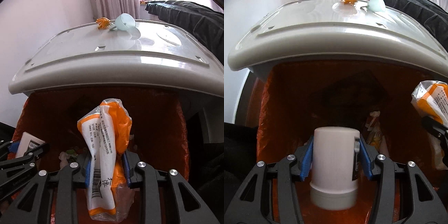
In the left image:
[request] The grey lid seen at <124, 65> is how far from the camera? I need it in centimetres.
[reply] 14.3 cm
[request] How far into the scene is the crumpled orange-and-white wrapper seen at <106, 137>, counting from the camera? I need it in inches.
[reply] 3.4 in
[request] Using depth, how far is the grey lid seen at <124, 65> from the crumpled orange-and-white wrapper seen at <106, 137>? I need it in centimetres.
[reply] 10.8 cm
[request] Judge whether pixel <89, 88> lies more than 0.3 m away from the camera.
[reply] No
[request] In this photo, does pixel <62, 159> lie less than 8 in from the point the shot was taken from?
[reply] No
